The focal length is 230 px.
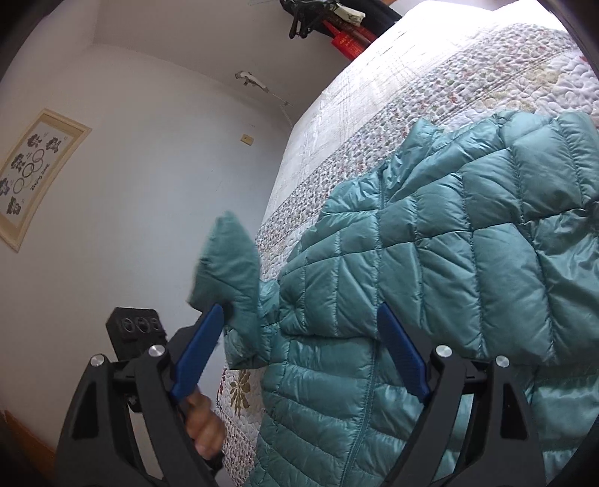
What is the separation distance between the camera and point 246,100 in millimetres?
1672

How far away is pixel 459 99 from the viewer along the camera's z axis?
21.3 cm

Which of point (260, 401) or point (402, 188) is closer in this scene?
point (402, 188)

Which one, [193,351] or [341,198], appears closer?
[193,351]

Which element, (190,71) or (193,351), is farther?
(190,71)

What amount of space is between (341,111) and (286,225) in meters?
0.395

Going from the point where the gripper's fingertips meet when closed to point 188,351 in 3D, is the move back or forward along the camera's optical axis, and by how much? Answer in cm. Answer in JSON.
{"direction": "back", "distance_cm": 5.4}

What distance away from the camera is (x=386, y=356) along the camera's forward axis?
7.25 inches

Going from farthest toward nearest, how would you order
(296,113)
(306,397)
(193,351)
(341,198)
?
(296,113) → (341,198) → (306,397) → (193,351)

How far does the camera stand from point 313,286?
0.282 m

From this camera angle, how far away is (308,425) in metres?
0.200

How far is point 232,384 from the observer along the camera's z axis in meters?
0.517

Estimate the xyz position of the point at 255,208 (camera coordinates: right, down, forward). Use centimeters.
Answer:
(-28.7, -23.5, 143.7)

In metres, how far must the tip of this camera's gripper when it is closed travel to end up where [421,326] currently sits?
0.094

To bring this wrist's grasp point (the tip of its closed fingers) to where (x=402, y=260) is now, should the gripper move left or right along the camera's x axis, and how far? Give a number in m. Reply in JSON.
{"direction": "right", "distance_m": 0.088}

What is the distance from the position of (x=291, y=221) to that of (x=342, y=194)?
25.9cm

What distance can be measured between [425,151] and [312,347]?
26.7 cm

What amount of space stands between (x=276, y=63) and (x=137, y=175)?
4.243ft

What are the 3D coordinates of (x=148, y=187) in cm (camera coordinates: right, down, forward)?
(-86.1, -32.6, 106.0)

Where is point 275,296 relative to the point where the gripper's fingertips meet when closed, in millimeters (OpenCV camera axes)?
(-45, 51, 261)

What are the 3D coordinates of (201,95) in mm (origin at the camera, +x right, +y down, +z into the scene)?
(-796, -1203, 1429)

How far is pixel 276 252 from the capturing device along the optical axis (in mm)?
590

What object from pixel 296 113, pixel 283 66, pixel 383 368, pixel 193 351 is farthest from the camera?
pixel 296 113

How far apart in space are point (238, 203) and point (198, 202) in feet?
0.843

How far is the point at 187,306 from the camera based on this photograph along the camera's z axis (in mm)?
1025

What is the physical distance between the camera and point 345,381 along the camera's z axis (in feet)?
0.658

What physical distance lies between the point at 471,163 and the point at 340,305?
0.187 meters
